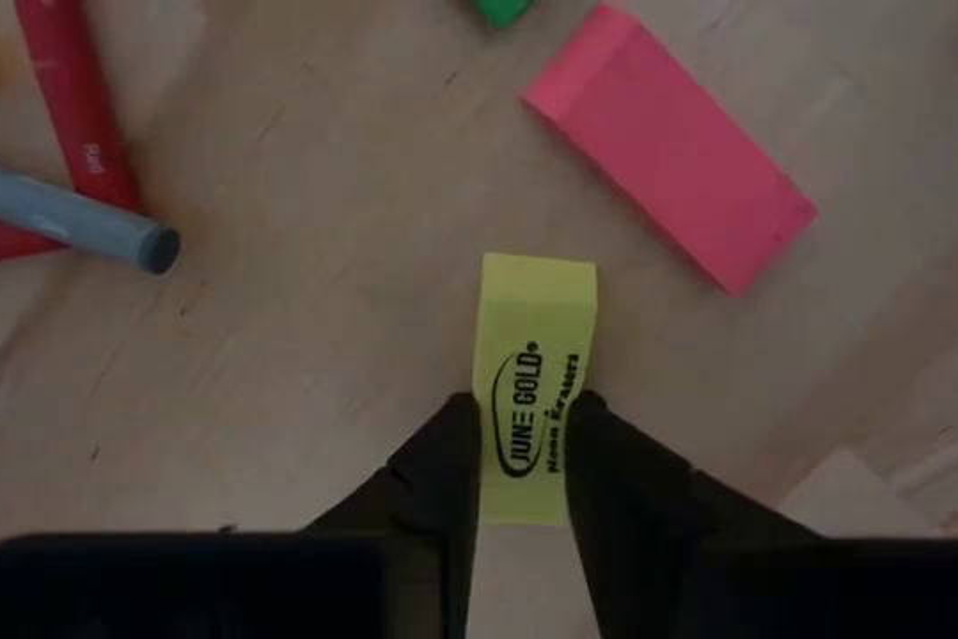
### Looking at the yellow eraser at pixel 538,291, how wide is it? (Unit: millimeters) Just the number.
18

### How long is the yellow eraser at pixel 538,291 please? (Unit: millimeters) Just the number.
49

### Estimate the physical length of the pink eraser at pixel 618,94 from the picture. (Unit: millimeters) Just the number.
49

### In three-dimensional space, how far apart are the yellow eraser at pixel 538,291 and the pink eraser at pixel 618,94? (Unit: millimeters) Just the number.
32

